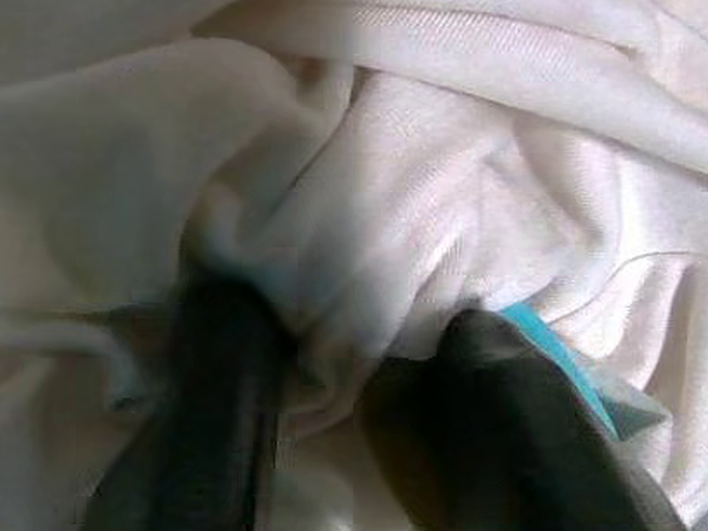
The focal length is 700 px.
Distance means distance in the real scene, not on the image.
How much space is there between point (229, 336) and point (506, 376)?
0.029 metres

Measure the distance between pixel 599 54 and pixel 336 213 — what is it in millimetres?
36

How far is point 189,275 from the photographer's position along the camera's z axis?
81 millimetres

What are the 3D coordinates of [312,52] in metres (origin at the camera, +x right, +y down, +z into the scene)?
(-0.005, -0.023, 0.076)

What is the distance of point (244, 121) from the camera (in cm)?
7.3

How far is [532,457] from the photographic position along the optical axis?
0.216 feet

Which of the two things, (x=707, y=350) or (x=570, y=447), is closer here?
(x=570, y=447)

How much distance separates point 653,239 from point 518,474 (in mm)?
50

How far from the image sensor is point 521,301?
0.298 ft

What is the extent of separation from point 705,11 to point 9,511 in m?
0.118

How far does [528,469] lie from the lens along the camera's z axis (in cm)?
6.5

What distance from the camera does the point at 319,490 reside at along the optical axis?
0.318 ft

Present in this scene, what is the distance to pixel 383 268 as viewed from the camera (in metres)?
0.079

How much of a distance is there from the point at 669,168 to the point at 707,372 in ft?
0.112

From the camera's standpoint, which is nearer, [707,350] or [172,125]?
[172,125]

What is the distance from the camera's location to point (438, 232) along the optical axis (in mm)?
81

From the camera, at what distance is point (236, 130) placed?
7.3 cm

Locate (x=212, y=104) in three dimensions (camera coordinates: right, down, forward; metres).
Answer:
(-0.015, -0.017, 0.072)

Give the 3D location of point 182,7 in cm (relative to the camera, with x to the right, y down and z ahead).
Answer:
(-1.7, -2.6, 6.9)
